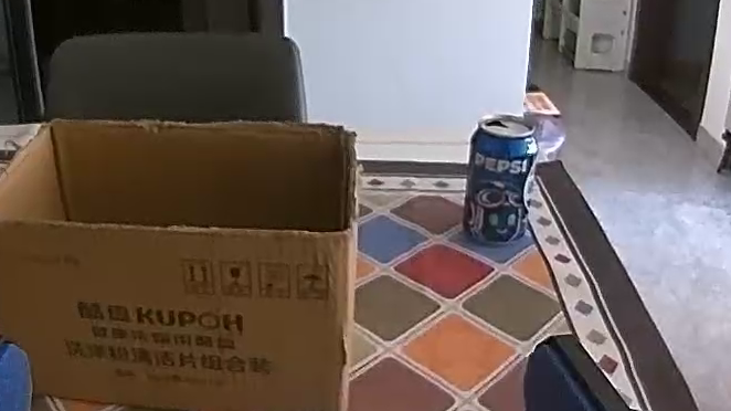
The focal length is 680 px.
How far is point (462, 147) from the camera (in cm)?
83.8
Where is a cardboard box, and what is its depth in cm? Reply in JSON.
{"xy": [159, 264], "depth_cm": 37.6}
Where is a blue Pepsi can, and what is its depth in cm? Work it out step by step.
Position in the image: (502, 145)
Opposite edges: (490, 244), (508, 115)
Apparent span = √((508 - 490)² + (244 - 115)²) = 130 px
Real span ≈ 12.1 cm
Distance = focal length × real span / apparent span = 680 × 12.1 / 130 = 63.3 cm
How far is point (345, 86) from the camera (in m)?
1.664
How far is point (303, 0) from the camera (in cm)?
158.7
